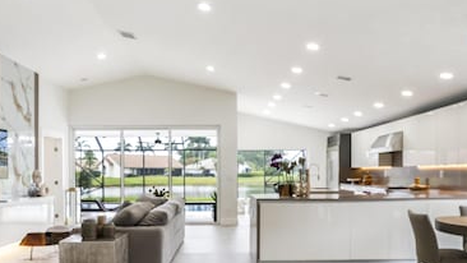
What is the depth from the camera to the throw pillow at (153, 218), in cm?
482.4
